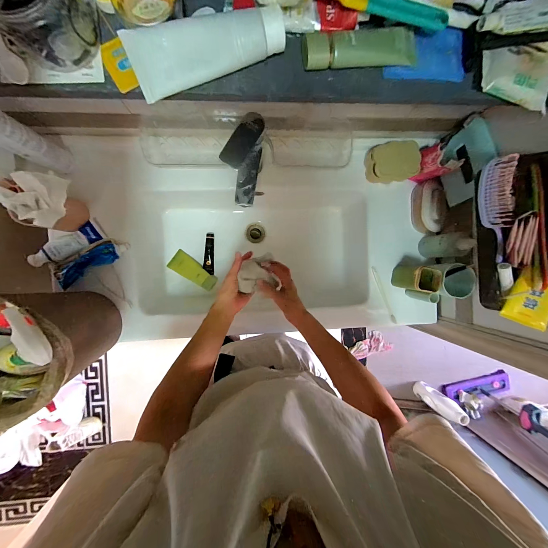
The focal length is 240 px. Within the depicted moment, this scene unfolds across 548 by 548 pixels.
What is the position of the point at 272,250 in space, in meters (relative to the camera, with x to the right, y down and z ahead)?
(-0.005, -0.080, 0.825)

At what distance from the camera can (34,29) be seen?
225mm

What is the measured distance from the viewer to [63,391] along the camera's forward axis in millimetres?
1120

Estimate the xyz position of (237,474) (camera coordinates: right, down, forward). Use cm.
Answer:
(-3.4, 18.5, 21.9)

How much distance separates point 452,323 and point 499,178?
0.392 metres

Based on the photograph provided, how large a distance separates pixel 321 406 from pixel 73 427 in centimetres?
149.7

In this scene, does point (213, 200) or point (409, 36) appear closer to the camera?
point (409, 36)

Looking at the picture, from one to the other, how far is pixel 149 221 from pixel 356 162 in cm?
57.4

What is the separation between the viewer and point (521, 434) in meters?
1.109

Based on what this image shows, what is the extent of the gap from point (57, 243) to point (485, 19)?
2.677ft

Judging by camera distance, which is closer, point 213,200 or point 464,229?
point 464,229

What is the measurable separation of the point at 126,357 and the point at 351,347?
1322 mm

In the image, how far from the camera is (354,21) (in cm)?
26.3

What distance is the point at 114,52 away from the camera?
0.265 metres

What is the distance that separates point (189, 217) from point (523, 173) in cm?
74.9

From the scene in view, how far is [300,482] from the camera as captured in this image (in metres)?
0.213

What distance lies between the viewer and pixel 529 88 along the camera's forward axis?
28.0 centimetres

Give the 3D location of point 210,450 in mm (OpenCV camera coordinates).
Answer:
(-65, 181, 244)

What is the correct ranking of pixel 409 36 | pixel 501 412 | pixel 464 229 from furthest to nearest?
pixel 501 412 > pixel 464 229 > pixel 409 36

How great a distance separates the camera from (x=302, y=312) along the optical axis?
1.637 ft

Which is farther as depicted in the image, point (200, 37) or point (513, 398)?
point (513, 398)

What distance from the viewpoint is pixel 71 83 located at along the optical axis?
0.863 feet

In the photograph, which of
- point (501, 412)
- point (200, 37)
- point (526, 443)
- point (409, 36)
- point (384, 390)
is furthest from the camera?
point (501, 412)
